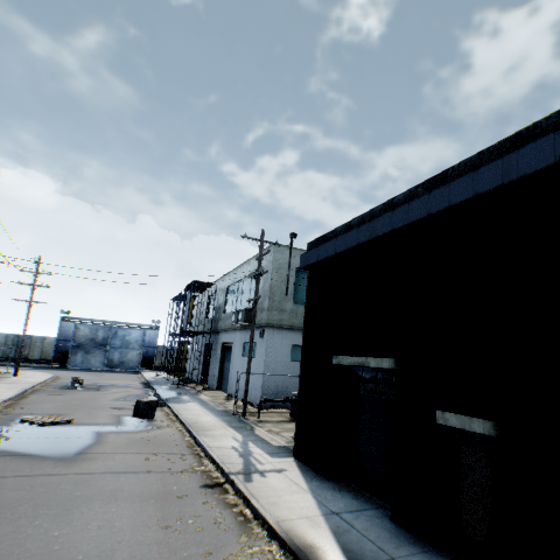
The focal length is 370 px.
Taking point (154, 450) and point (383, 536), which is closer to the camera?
point (383, 536)

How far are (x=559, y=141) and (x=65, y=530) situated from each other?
966 centimetres

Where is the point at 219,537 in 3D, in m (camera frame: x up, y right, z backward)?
(-4.73, -1.08, -6.80)

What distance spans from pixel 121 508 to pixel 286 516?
3.44m

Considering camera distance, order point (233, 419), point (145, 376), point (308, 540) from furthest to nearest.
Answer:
point (145, 376)
point (233, 419)
point (308, 540)

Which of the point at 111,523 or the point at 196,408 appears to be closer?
the point at 111,523

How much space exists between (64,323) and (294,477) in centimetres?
4789

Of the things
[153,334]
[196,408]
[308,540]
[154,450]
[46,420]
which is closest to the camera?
[308,540]

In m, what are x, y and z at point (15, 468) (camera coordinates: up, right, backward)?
(-4.87, -6.73, -10.05)

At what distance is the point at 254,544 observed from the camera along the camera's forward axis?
259 inches

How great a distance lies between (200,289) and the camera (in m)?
35.9

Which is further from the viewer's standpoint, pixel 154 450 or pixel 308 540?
pixel 154 450

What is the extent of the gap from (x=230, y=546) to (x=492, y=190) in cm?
715

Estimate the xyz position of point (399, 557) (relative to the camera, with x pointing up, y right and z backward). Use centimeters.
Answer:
(-463, 201, -592)

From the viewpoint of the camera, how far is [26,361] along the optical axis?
47224 millimetres

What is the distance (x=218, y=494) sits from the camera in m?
8.90

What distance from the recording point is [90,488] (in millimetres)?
8919

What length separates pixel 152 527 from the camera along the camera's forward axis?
278 inches

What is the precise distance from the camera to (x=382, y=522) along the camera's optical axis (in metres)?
7.24

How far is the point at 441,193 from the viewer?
5668mm

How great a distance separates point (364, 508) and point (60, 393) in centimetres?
2294

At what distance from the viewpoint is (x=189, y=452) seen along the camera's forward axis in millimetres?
12506

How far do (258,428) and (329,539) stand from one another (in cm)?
1002
